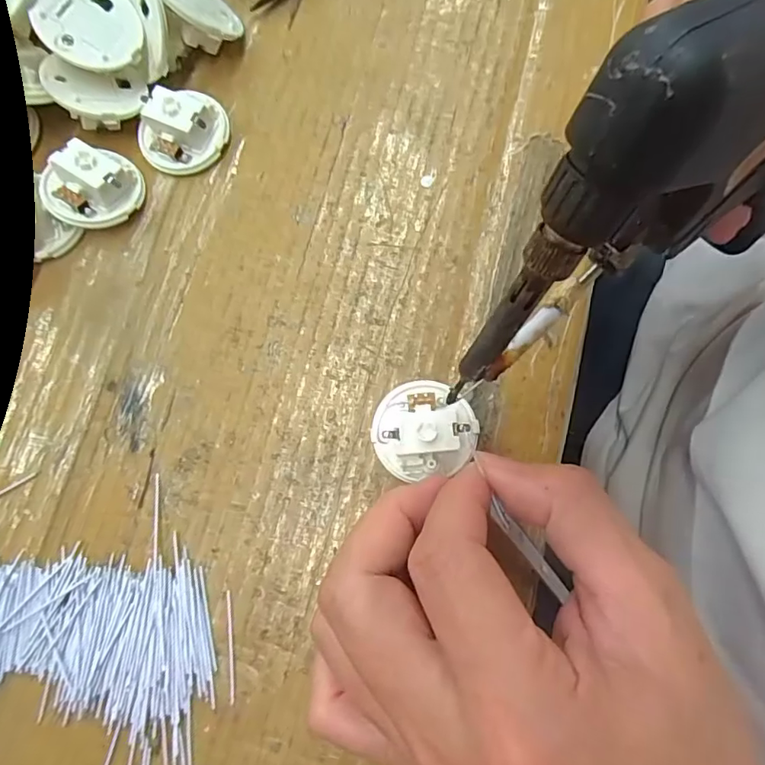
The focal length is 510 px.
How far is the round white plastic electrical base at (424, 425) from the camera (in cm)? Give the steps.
Endpoints: (369, 431), (479, 431)
Physical size: about 4.0 cm
Size in the image = 479 - 369 = 110 px
Depth = focal length * physical size / size in the image = 510 * 4.0 / 110 = 18.5 cm
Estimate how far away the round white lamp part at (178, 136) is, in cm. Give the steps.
Endpoints: (137, 131), (230, 130)
Physical size: about 3.9 cm
Size in the image = sqrt((230 - 137)^2 + (131 - 130)^2) = 93 px
Depth = focal length * physical size / size in the image = 510 * 3.9 / 93 = 21.4 cm
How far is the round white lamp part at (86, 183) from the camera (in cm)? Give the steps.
Endpoints: (38, 185), (145, 185)
Physical size: about 4.3 cm
Size in the image = 145 - 38 = 107 px
Depth = focal length * physical size / size in the image = 510 * 4.3 / 107 = 20.5 cm
